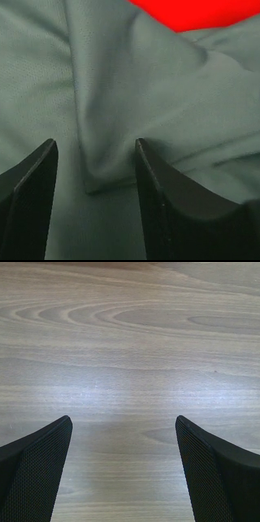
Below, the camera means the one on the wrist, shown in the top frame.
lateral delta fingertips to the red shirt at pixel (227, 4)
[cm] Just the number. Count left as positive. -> -8
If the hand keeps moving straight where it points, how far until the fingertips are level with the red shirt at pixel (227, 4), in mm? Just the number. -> 91
